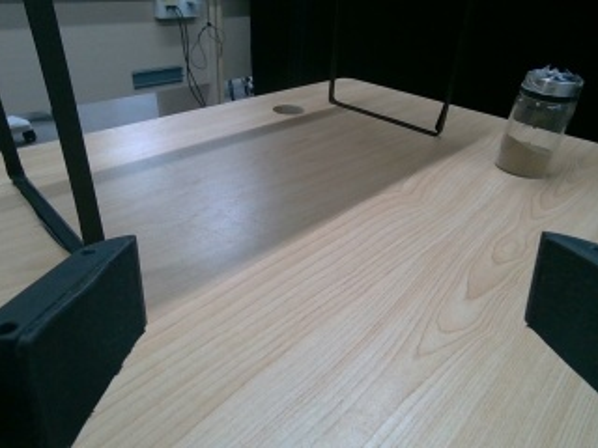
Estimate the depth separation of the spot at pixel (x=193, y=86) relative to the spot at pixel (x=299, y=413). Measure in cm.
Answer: 148.9
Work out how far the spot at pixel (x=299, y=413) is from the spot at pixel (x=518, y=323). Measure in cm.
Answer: 17.6
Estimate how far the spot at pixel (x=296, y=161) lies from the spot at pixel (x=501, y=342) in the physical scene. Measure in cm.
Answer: 31.4
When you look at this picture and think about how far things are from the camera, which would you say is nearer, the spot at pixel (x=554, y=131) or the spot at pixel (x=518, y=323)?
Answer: spot at pixel (x=518, y=323)
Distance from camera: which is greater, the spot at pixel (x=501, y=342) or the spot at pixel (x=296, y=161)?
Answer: spot at pixel (x=296, y=161)
